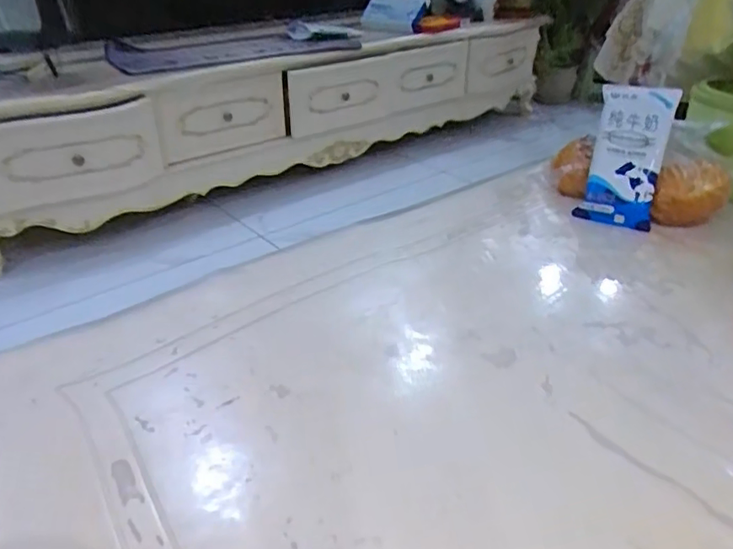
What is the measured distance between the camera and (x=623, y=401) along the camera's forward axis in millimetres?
439

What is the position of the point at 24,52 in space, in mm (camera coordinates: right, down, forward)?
(-842, -547, 1416)

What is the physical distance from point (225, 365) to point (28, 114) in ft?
4.40

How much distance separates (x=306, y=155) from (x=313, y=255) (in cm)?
148.1

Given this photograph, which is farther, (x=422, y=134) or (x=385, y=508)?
(x=422, y=134)

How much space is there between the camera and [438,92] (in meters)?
2.54

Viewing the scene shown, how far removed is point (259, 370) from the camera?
1.556 ft

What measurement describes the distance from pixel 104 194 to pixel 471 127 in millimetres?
1637

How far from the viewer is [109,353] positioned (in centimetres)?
49.1

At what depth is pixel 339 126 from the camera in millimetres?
2068

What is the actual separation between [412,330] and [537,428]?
0.451 ft

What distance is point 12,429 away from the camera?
0.42 m

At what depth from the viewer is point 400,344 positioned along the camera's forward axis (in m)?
0.50

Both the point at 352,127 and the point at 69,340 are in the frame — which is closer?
the point at 69,340

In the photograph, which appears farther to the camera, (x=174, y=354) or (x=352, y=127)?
(x=352, y=127)

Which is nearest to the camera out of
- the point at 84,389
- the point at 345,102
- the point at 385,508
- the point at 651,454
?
the point at 385,508

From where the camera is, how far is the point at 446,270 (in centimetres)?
61.2

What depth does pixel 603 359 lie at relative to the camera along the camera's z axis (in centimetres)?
48.0

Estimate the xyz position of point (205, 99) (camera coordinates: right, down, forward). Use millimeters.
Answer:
(-477, -517, 1698)

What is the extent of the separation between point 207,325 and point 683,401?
0.40 metres

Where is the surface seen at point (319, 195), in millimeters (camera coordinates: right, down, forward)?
(-173, -291, 2123)

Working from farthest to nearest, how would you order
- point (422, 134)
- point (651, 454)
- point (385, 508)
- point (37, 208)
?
point (422, 134)
point (37, 208)
point (651, 454)
point (385, 508)

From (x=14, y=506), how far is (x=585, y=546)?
35.3cm
